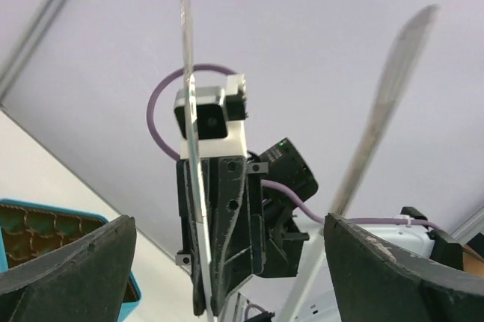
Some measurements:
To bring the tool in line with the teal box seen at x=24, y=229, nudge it left.
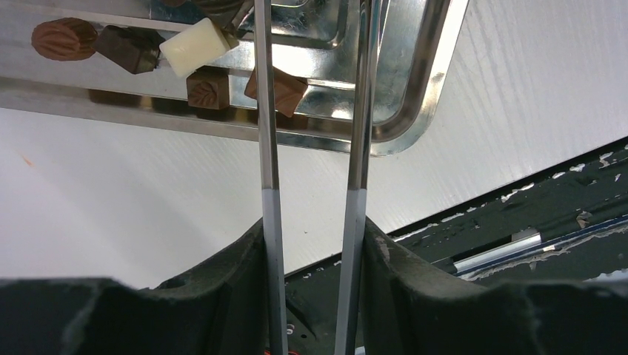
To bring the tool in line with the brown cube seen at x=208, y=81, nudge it left.
